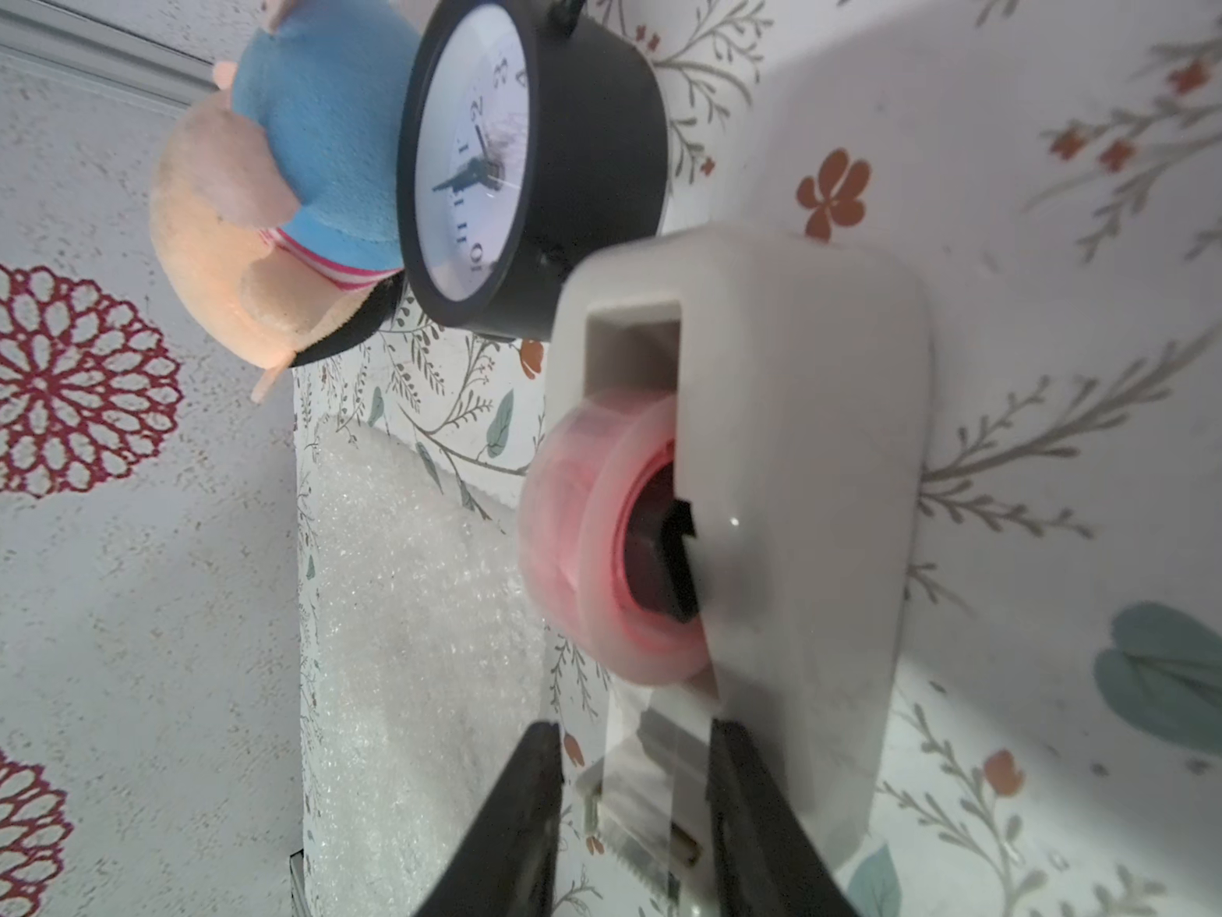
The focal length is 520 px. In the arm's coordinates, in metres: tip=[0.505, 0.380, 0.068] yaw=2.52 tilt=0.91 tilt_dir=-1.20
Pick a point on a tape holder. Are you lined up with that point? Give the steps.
Tape holder: pixel (782, 407)
Where the gripper would land if lowered vertically: (683, 733)
Offset right in the picture ~ 0.030 m
Offset up in the picture ~ 0.058 m
Picture right, in the arm's axes = (cos(yaw), sin(yaw)) = (cos(2.52), sin(2.52)) = (-0.813, 0.582)
Picture up, in the arm's axes = (-sin(yaw), cos(yaw)) = (-0.582, -0.813)
Move = offset right * picture right + offset up * picture up = 0.030 * (-0.813, 0.582) + 0.058 * (-0.582, -0.813) = (-0.058, -0.030) m
Target = tip + move = (0.505, 0.380) + (-0.058, -0.030) = (0.447, 0.350) m
Distance to move = sqrt((-0.058)**2 + (-0.030)**2) = 0.065 m
Lined up (within 0.02 m)? 0.065 >= 0.02, so no
